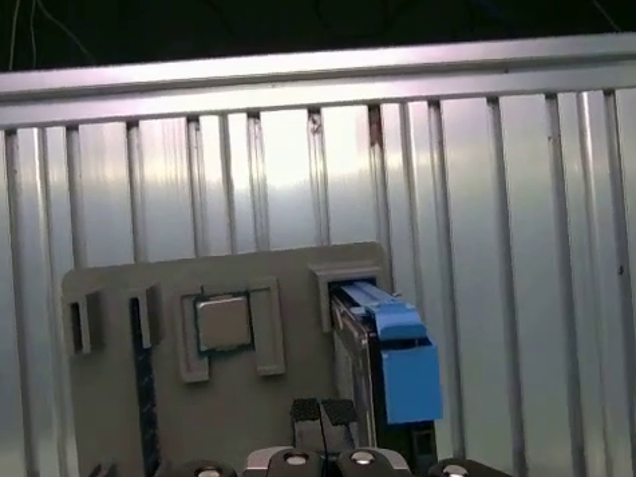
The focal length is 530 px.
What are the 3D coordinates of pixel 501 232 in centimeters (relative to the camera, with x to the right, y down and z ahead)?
(12.3, -0.4, 36.4)

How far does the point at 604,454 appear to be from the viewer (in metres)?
0.369

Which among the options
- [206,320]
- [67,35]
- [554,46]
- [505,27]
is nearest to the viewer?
[206,320]

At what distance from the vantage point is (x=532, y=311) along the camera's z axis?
1.195 feet

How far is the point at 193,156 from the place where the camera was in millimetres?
351

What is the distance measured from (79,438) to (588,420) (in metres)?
0.334

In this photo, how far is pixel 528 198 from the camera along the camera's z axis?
1.192 feet

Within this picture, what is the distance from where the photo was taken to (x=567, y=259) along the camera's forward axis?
0.366m

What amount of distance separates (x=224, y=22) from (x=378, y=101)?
91.1 centimetres

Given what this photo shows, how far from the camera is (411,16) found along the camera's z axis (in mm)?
1179

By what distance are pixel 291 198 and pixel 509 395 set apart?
0.642ft

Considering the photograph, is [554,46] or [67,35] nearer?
[554,46]

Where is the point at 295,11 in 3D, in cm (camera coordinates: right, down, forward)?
(-5.0, -50.2, 115.4)

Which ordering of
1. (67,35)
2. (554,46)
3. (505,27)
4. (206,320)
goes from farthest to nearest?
(505,27), (67,35), (554,46), (206,320)

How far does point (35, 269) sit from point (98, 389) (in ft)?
0.288

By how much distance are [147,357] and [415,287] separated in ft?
0.585

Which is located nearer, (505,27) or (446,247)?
(446,247)

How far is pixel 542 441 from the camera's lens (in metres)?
0.365

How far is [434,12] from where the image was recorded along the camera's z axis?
1.184 m

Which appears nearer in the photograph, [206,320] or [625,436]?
[206,320]

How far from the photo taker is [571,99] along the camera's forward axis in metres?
0.363

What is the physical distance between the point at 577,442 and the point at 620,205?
6.38 inches

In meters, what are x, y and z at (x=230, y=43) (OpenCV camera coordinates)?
(-0.191, -0.429, 1.145)
